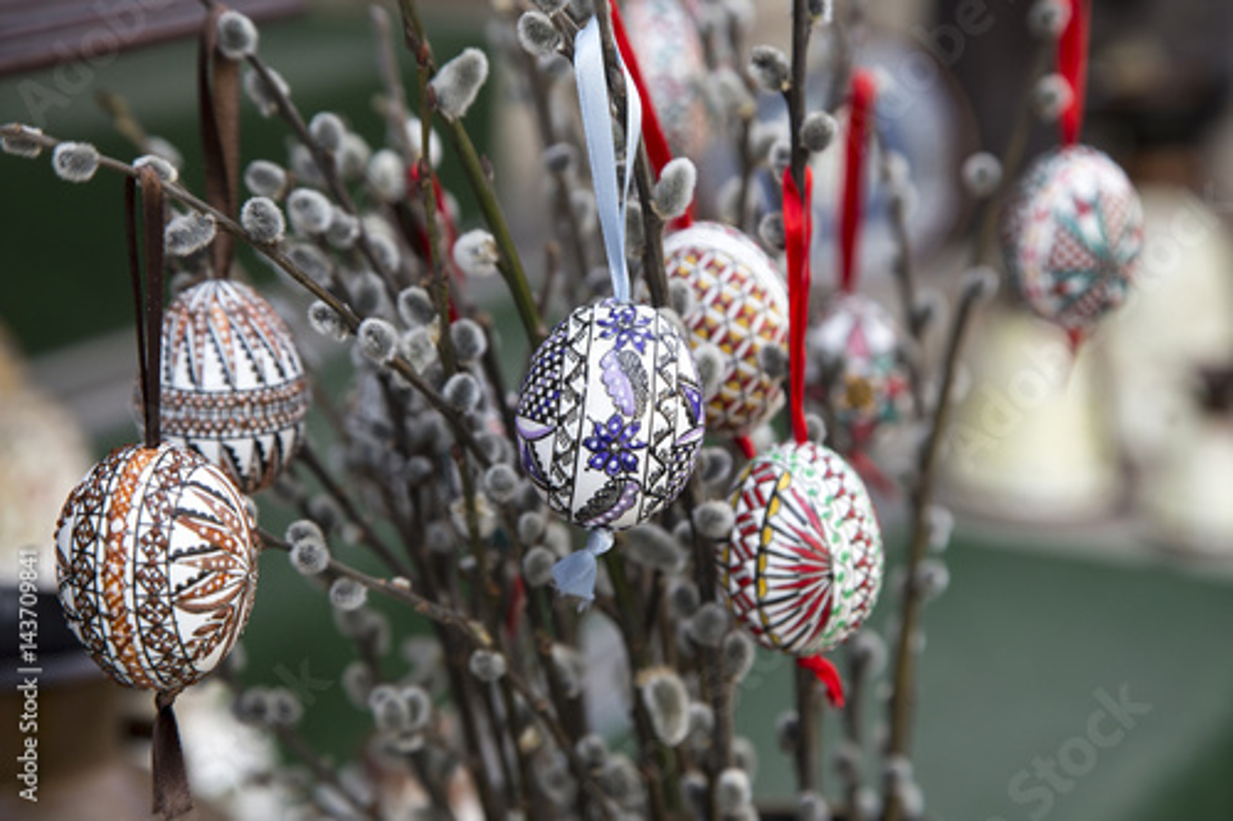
the white ribbon at (607, 146) distance from lens: 0.467 metres
the spot at pixel (886, 405) depth from viewpoint: 0.693 metres
larger camera distance the painted easter egg at (156, 565) or the spot at pixel (847, 568): the spot at pixel (847, 568)
distance from the painted easter egg at (156, 565) to the red ribbon at (797, 289): 0.179 metres
